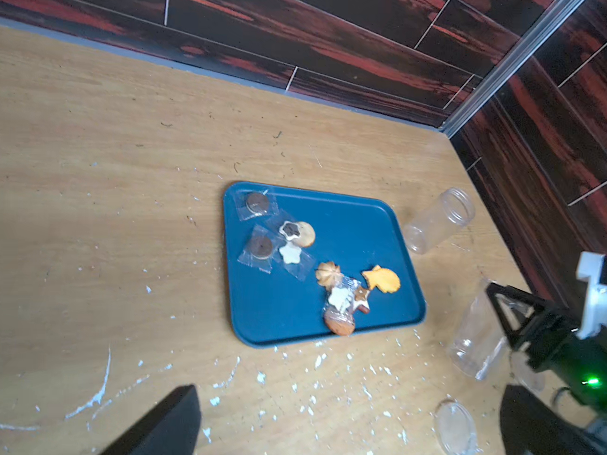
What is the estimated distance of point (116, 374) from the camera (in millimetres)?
318

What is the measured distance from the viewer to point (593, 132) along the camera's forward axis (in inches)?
22.71

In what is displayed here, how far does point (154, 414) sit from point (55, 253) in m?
0.34

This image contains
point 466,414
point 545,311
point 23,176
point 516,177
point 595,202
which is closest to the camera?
point 545,311

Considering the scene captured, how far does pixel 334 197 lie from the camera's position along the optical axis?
0.54 m

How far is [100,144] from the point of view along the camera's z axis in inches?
16.80

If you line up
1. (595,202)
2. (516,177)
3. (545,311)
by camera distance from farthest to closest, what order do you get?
(516,177) > (595,202) > (545,311)

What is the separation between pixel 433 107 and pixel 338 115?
1.003ft

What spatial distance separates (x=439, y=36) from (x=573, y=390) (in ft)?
2.05

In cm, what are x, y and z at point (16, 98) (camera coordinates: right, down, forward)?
(-33.0, -14.2, 41.5)

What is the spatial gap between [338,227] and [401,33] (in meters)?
0.39

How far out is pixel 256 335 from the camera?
0.38m

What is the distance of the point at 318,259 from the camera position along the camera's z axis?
46.7 centimetres

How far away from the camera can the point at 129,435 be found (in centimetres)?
7.6

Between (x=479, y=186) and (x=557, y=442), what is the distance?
861 millimetres

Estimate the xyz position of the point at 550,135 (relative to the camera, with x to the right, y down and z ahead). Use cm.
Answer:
(56.4, -19.6, 64.5)

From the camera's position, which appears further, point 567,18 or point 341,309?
point 567,18

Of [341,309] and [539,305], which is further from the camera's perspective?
[341,309]

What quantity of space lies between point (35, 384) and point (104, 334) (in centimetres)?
5.4

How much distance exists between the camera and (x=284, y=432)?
344mm

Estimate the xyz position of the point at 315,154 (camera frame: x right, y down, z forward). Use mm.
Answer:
(28, -127, 583)

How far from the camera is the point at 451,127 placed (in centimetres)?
85.1

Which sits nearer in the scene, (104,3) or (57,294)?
(57,294)
